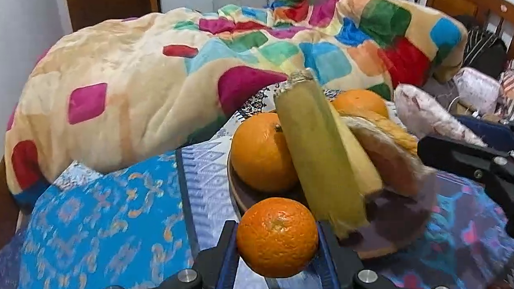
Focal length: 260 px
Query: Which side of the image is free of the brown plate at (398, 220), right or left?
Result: Left.
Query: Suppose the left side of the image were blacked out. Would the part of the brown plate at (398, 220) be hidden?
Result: No.
